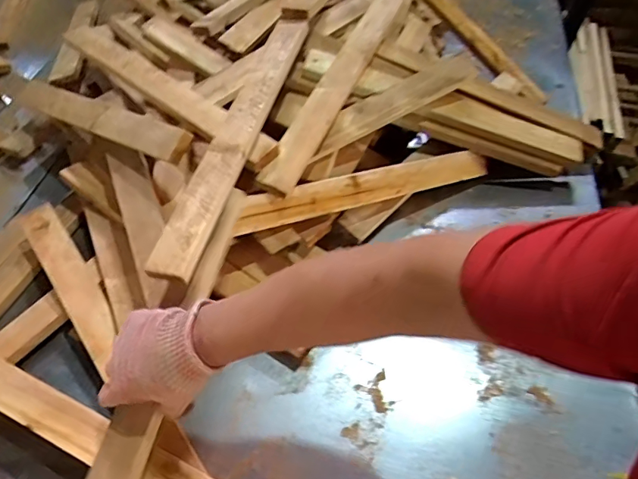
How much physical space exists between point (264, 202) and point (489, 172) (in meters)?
0.46

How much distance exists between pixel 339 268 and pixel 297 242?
323 mm

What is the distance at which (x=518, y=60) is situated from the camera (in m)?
1.16

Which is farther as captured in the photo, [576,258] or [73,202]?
[73,202]

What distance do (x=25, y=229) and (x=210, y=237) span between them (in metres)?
0.36

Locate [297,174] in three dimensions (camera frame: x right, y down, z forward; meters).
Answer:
(-0.034, -0.101, 0.729)

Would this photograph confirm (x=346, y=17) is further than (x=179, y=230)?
Yes

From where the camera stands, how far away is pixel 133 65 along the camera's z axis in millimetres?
803

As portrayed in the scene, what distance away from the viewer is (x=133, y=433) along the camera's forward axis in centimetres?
49.8

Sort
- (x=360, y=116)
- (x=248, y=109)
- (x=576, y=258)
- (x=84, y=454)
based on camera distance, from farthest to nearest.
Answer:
1. (x=360, y=116)
2. (x=248, y=109)
3. (x=84, y=454)
4. (x=576, y=258)

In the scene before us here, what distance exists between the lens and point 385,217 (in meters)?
0.81

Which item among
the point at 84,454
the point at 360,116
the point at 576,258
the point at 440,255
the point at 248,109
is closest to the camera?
the point at 576,258

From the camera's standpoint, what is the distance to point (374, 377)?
2.165ft

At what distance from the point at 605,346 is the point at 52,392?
0.62 meters

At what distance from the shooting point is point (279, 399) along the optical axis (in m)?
0.64

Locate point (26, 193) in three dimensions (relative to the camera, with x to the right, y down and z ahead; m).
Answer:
(-0.544, -0.085, 0.875)

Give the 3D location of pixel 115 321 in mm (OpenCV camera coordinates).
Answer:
(-282, 114, 651)

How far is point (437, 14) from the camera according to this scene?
1.14m

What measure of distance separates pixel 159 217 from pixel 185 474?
1.077 ft

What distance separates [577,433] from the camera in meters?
0.61

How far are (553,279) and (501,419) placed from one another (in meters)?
0.41

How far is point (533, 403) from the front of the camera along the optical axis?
0.63m
